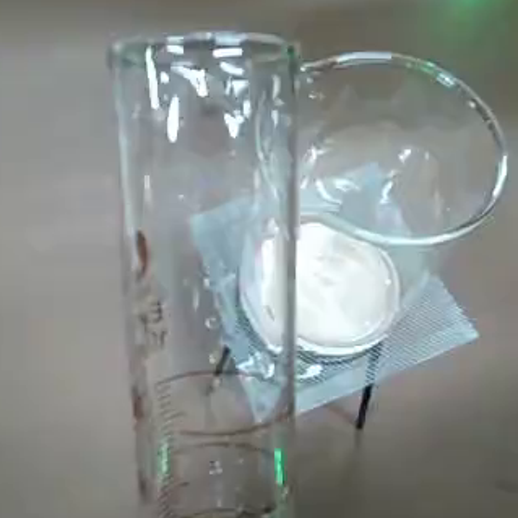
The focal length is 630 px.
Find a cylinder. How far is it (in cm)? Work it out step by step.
Position in the image: (205, 104)
Opposite edges: (131, 388), (293, 378)
Span in the image = sqrt((293 - 131)**2 + (388 - 378)**2) = 162 px
Real span ~ 3.0 cm
Depth = focal length * real span / span in the image = 630 * 3.0 / 162 = 11.7 cm
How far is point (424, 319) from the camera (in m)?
0.353
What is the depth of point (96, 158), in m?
0.523
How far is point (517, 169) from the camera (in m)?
0.573
